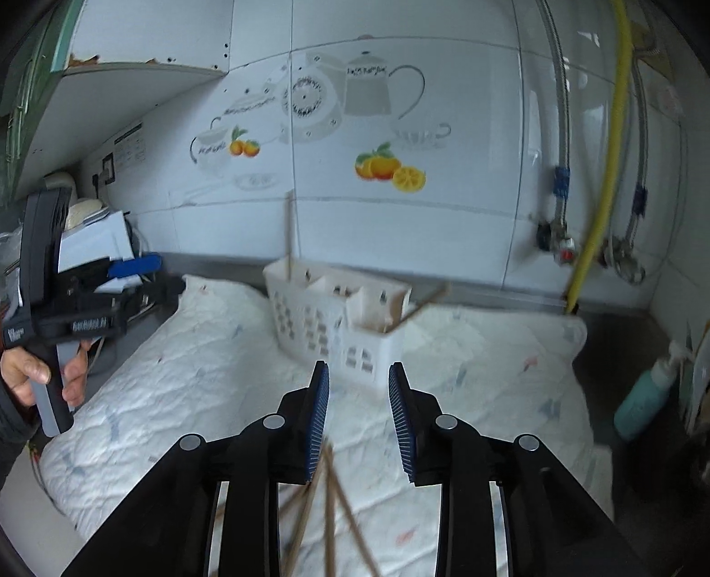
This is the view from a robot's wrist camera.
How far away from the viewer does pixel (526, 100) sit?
0.254 metres
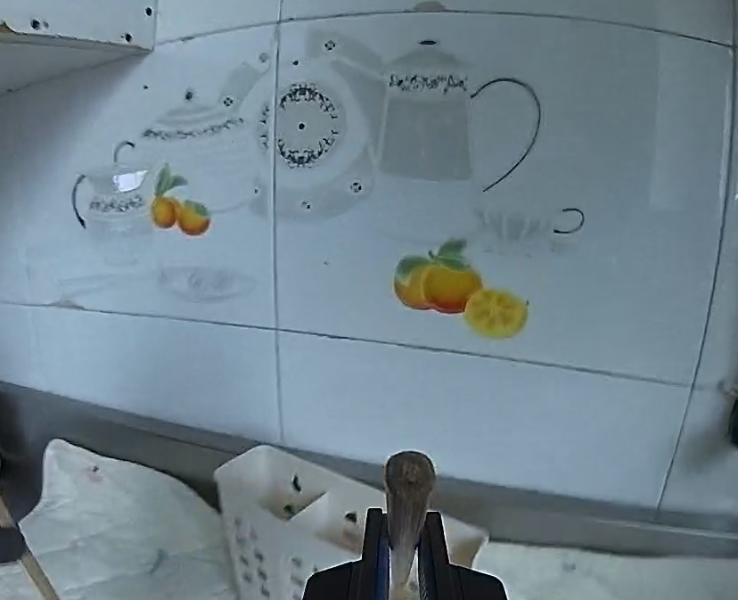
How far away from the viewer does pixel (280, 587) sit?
0.350 metres
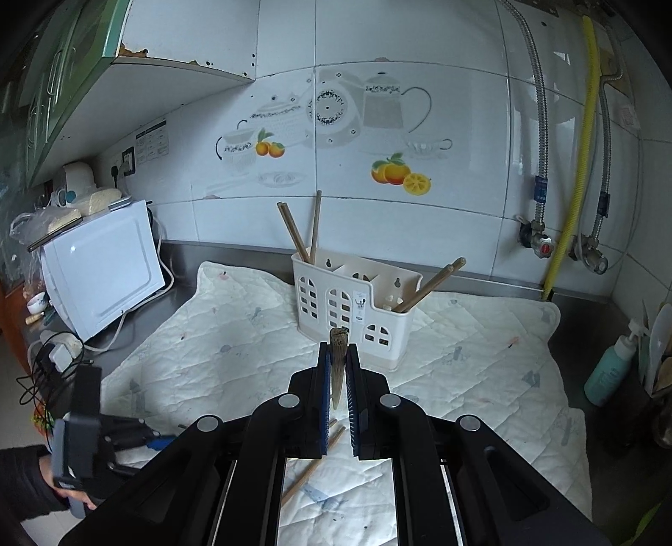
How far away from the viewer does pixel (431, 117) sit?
0.341 metres
